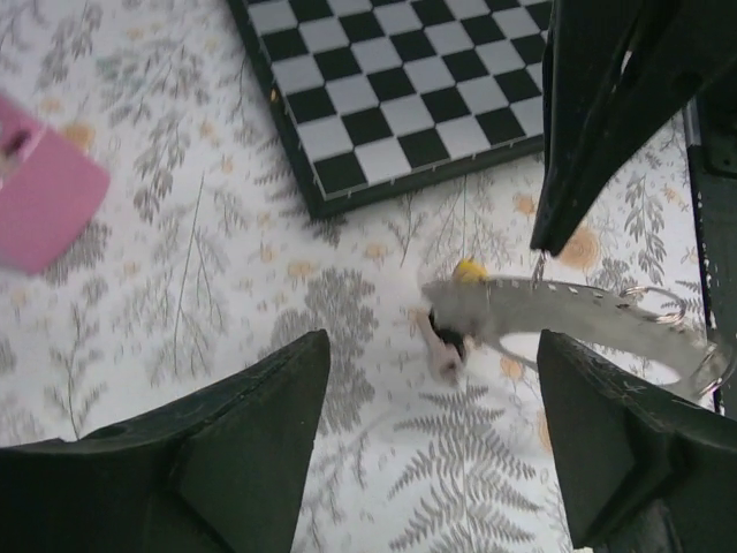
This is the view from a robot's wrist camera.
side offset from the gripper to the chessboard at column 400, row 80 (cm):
left by 3.1
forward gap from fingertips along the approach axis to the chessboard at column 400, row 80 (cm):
32.7
